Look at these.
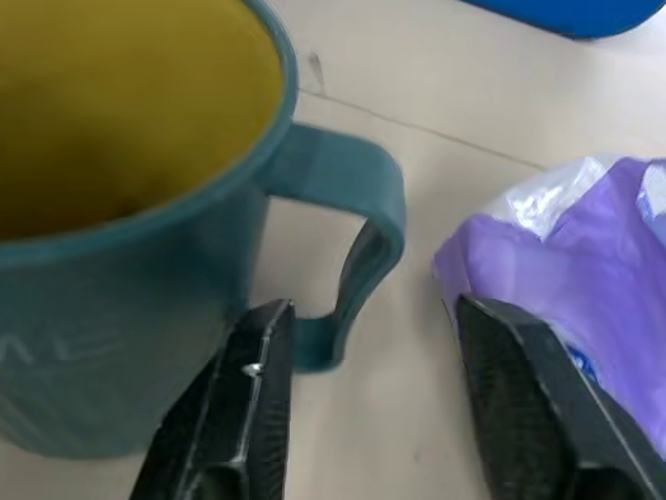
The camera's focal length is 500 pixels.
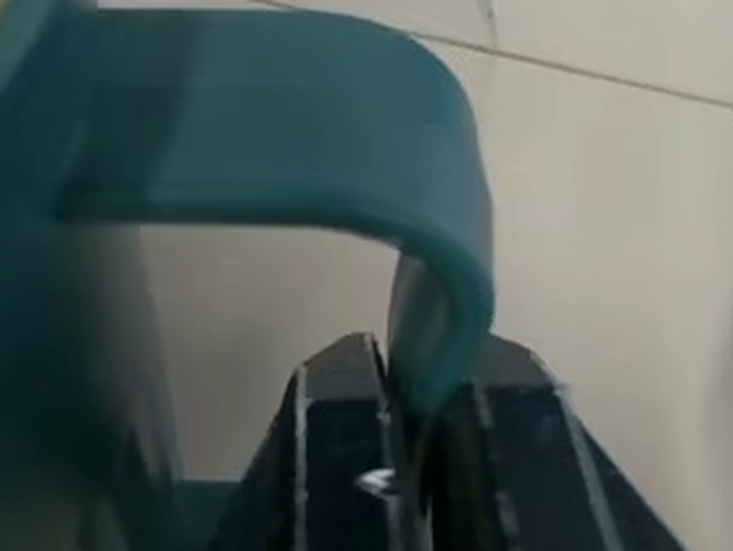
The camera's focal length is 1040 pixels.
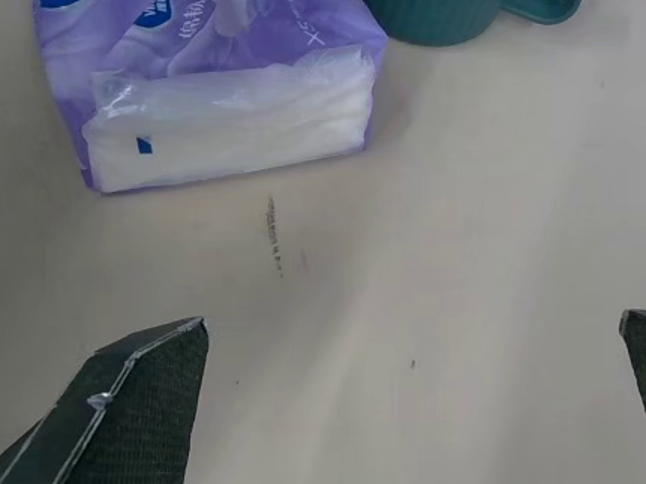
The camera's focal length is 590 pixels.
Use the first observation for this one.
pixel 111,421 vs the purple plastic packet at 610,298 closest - pixel 111,421
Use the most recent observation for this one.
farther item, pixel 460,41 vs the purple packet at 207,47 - pixel 460,41
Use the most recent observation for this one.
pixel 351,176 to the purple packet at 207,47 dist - 65 mm
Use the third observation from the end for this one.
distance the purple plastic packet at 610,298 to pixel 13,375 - 150 mm
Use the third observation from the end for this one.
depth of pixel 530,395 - 66 mm
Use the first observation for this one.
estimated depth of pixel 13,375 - 74 mm
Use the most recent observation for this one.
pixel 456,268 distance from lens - 202 mm
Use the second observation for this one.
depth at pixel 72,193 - 65 mm
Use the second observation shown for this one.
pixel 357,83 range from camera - 73 mm
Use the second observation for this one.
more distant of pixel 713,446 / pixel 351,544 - pixel 713,446
